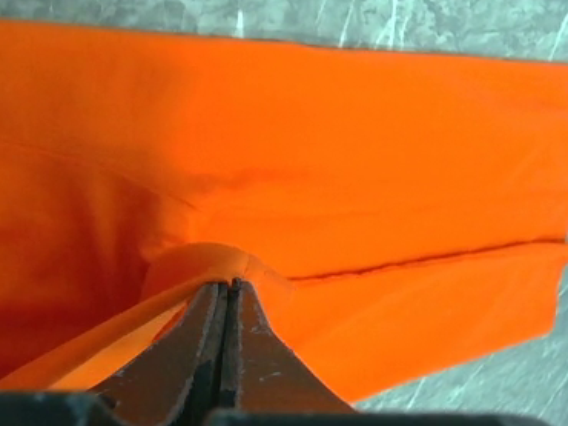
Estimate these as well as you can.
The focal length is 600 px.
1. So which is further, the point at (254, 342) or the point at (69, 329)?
The point at (69, 329).
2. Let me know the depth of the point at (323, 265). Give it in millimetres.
Roughly 349 mm.
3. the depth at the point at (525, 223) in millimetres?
Roughly 485 mm.
